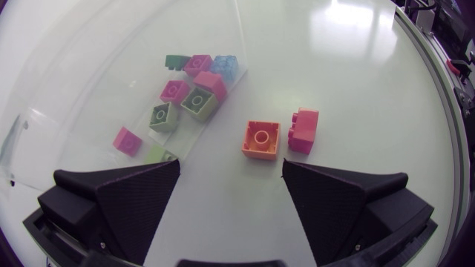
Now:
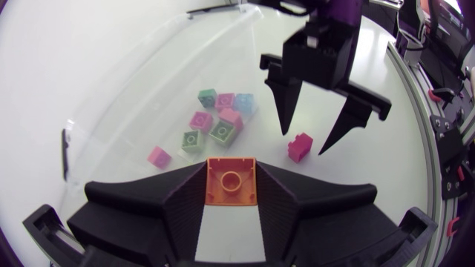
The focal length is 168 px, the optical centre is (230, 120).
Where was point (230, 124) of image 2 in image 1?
[208, 90]
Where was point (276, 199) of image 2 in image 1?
on the gripper
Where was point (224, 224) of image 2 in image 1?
[201, 229]
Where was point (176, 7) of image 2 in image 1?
out of view
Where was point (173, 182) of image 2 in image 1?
on the gripper
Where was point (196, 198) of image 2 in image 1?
on the gripper
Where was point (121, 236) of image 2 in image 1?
on the gripper
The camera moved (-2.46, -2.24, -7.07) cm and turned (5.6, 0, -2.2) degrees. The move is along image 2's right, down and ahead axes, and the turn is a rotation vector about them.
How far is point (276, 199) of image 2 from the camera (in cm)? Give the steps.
Same point in image 1: it moves with the camera, so can't triangulate
Depth by eye ≈ 6.1 cm
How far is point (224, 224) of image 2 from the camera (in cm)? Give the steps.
Same point in image 1: (201, 229)
Lens distortion: too large to triangulate
Depth by eye ≈ 20.1 cm
